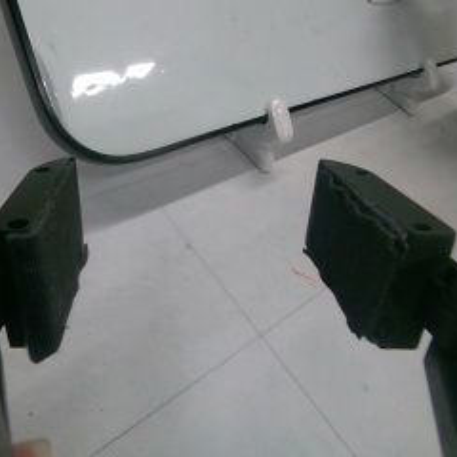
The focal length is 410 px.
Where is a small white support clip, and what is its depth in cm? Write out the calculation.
Position in the image: (256, 139)
Edges: (245, 156), (288, 113)
Apparent size = √((288 - 245)² + (156 - 113)²) = 61 px
True size ≈ 3.4 cm
Depth = focal length · true size / apparent size = 410 · 3.4 / 61 = 22.9 cm
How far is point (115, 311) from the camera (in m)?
0.16
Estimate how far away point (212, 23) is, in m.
0.19
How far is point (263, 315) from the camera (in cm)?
17.7
